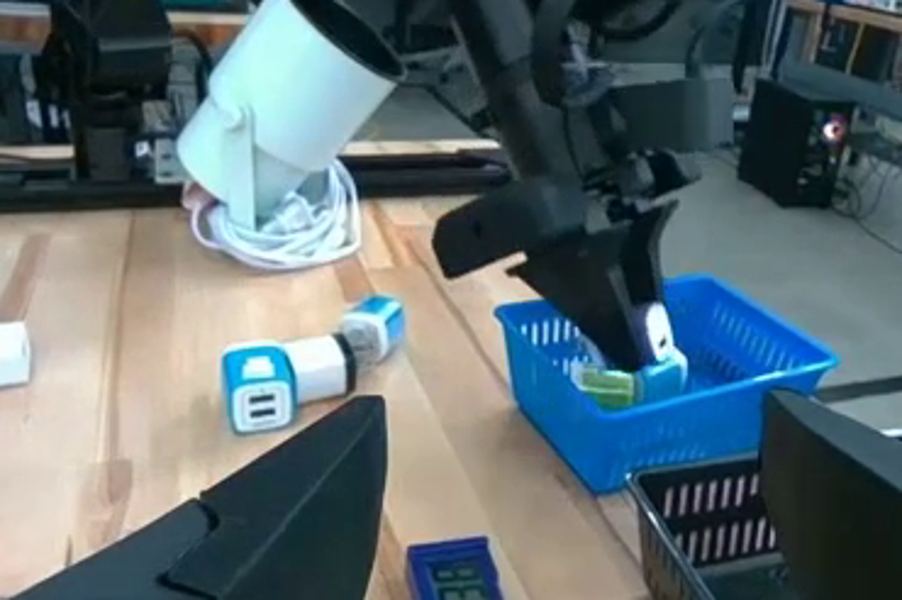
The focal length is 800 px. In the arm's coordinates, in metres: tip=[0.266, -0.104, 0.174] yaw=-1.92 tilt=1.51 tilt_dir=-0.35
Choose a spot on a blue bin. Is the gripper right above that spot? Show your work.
Blue bin: at (749, 354)
Where the gripper would land: below the picture
Offset right in the picture ≈ 0.133 m
Offset up in the picture ≈ 0.319 m
Picture right, in the arm's axes = (cos(yaw), sin(yaw)) = (cos(-1.92), sin(-1.92)) = (-0.342, -0.940)
Picture up, in the arm's axes = (-sin(yaw), cos(yaw)) = (0.940, -0.342)
Move = offset right * picture right + offset up * picture up = 0.133 * (-0.342, -0.940) + 0.319 * (0.940, -0.342) = (0.254, -0.234) m
Goal = tip + move = (0.266, -0.104) + (0.254, -0.234) = (0.520, -0.338) m
Length of the move = sqrt(0.254^2 + (-0.234)^2) = 0.345 m
Lined up (within 0.02 m)? 0.345 >= 0.02, so no
